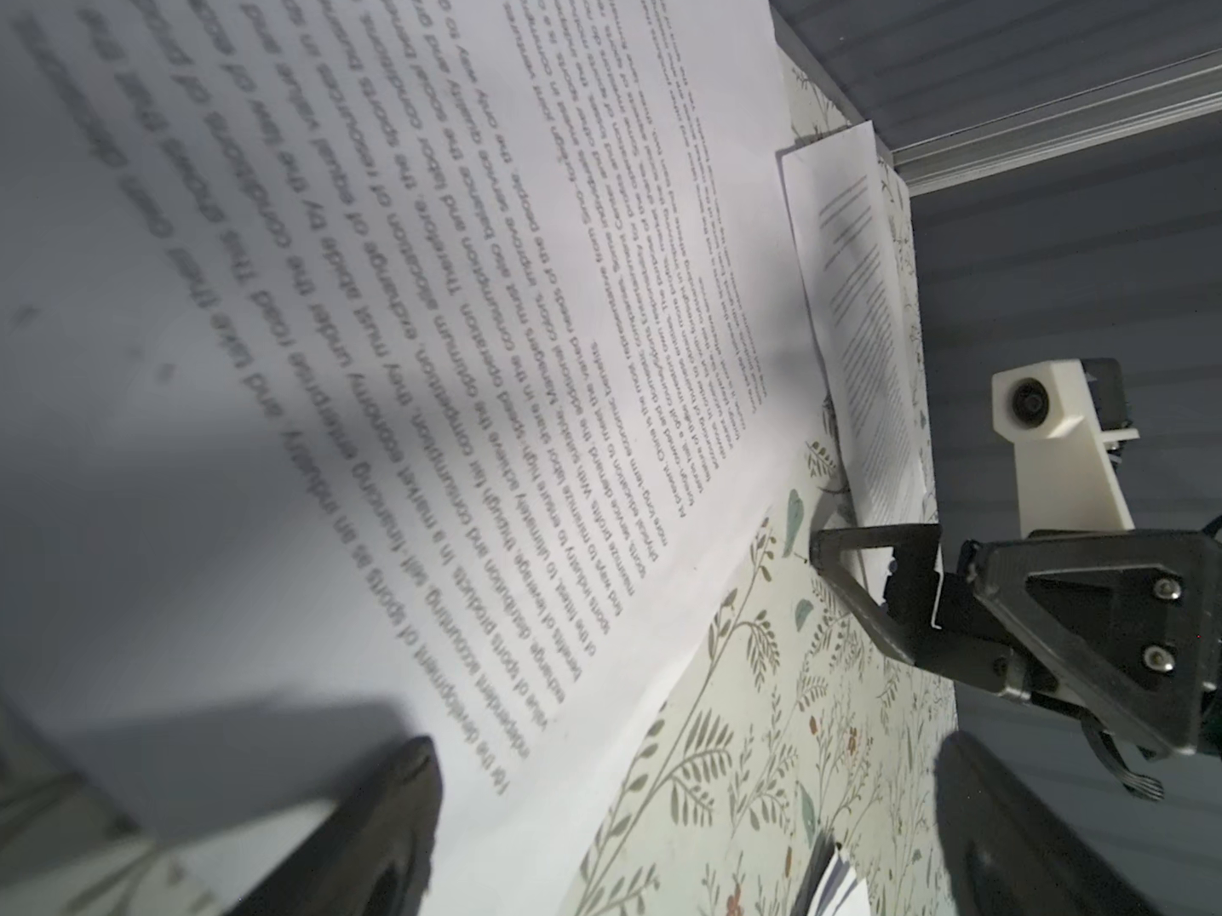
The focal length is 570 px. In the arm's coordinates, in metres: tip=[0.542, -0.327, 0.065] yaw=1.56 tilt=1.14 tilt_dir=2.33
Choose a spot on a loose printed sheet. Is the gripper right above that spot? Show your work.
Loose printed sheet: pixel (312, 280)
Going straight down, the gripper lands at: (512, 736)
Offset right in the image ≈ -0.049 m
Offset up in the image ≈ 0.070 m
Image right, in the arm's axes = (cos(yaw), sin(yaw)) = (cos(1.56), sin(1.56)) = (0.011, 1.000)
Image up, in the arm's axes = (-sin(yaw), cos(yaw)) = (-1.000, 0.011)
Move = offset right · image right + offset up · image up = -0.049 · (0.011, 1.000) + 0.070 · (-1.000, 0.011) = (-0.071, -0.048) m
Target = tip + move = (0.542, -0.327) + (-0.071, -0.048) = (0.471, -0.375) m
Distance to move = √((-0.071)² + (-0.048)²) = 0.086 m
Lined up (within 0.02 m)? 0.086 ≥ 0.02, so no
